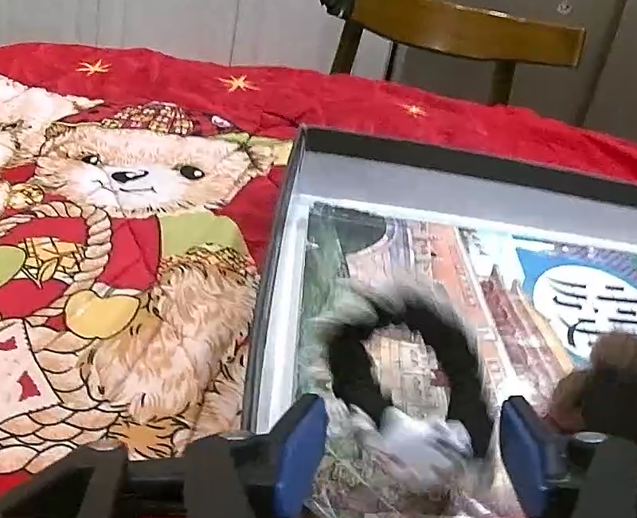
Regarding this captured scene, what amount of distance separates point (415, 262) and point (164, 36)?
5.339ft

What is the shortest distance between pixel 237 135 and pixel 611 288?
244 mm

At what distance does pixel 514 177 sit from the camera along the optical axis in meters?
0.313

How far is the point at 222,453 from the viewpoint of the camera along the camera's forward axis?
0.098 m

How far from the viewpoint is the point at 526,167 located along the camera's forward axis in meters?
0.312

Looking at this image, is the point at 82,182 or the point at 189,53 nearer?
the point at 82,182

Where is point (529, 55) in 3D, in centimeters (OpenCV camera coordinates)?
(35.1, -35.2, 93.3)

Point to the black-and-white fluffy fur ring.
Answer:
[405, 374]

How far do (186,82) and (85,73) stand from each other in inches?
3.39

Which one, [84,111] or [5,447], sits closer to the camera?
[5,447]

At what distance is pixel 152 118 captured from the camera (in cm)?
38.3

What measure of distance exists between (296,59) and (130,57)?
1.280m

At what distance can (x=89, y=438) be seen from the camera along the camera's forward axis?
18.8 centimetres

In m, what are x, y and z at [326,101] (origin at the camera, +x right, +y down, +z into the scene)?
(0.004, -0.118, 0.440)

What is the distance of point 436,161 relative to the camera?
31.1cm

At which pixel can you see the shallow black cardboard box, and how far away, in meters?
[572,182], 0.314 meters

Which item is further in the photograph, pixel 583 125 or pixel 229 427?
pixel 583 125

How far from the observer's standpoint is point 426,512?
16.7 centimetres

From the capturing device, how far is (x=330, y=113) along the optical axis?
16.85 inches
